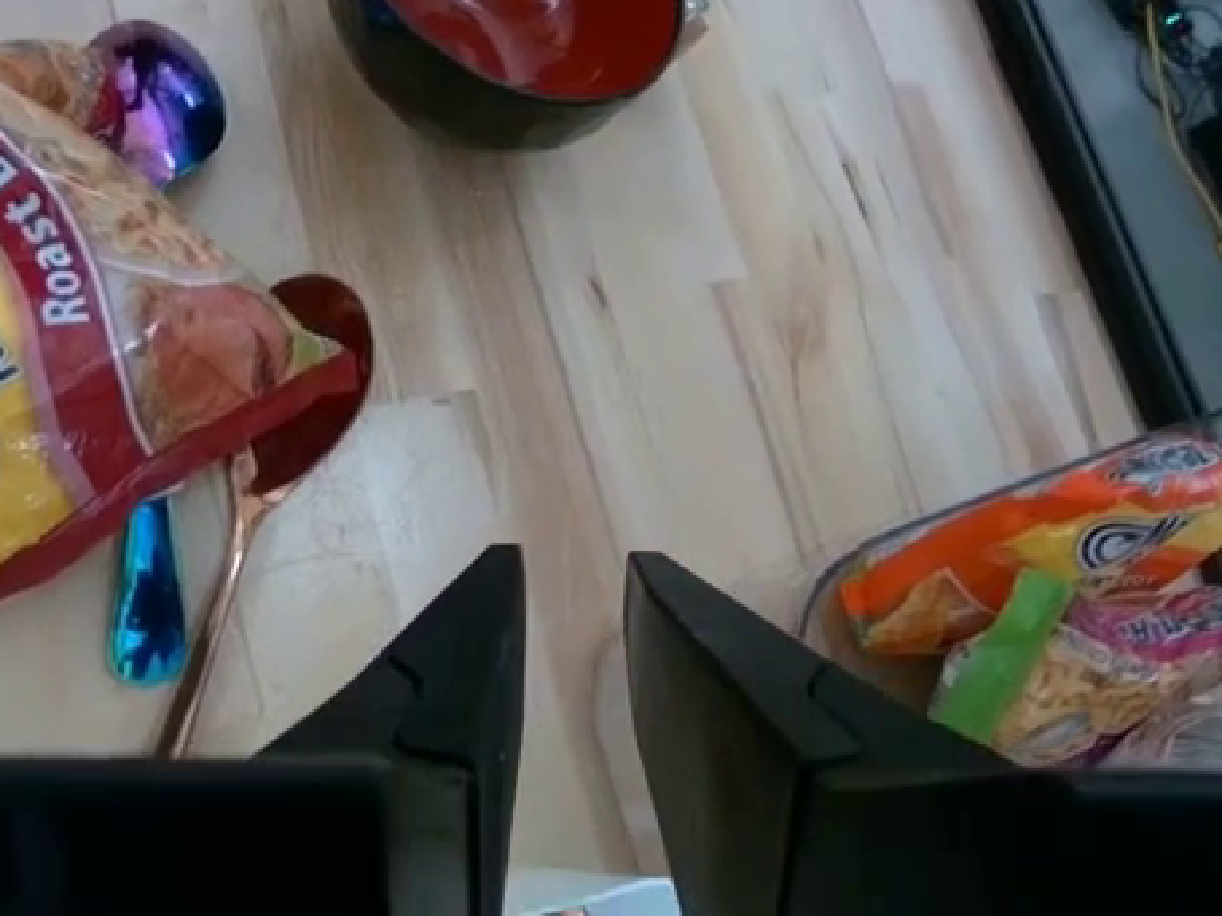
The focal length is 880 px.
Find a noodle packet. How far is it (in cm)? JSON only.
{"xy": [1078, 664], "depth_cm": 25.0}
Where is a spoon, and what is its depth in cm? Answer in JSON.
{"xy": [272, 463], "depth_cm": 24.7}
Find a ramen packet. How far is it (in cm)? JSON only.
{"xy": [28, 350], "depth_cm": 18.7}
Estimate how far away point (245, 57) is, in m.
0.286
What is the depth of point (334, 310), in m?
0.252
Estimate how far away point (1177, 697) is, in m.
0.264
